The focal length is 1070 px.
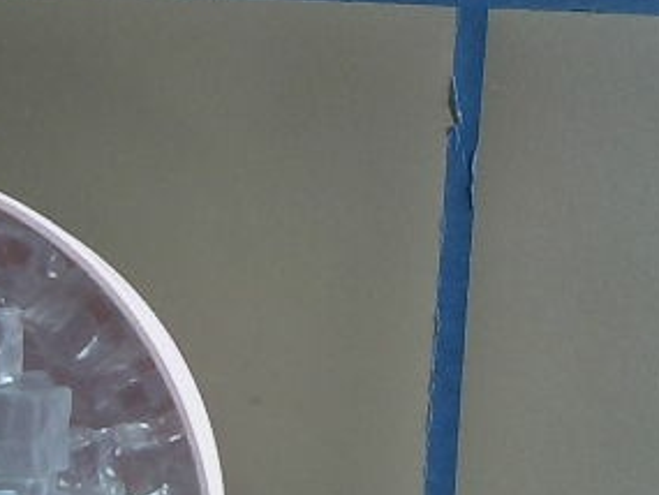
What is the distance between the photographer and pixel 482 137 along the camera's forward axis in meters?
0.350

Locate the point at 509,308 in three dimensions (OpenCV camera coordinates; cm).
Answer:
(5.9, 2.0, 35.0)

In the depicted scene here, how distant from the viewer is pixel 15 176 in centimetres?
37.2

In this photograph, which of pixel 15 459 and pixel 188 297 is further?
pixel 188 297

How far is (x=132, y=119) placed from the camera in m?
0.366

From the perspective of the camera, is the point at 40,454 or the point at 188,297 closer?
the point at 40,454

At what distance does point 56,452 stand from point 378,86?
152mm

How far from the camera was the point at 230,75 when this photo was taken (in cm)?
36.1

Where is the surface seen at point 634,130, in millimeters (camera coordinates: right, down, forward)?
(100, -38, 343)

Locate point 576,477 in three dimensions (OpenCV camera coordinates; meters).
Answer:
(0.081, 0.075, 0.348)

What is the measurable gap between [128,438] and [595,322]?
151 millimetres

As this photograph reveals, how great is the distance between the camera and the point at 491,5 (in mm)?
349

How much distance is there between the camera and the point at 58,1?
36.9cm

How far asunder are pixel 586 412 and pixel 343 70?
5.44 inches

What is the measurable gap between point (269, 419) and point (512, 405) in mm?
81

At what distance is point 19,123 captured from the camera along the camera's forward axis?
0.371 meters

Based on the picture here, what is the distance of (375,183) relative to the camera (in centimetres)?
35.5

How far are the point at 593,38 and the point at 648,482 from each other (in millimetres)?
146

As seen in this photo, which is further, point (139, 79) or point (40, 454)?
point (139, 79)

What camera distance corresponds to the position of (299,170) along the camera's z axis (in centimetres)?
35.8

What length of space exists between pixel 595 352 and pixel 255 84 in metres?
0.143
